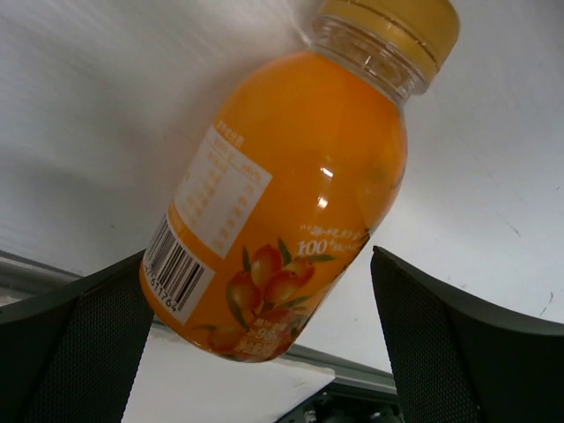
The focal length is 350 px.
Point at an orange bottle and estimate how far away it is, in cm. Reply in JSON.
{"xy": [282, 202], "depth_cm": 9.1}
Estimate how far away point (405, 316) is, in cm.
11.1
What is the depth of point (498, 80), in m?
0.15
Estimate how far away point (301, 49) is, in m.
0.12
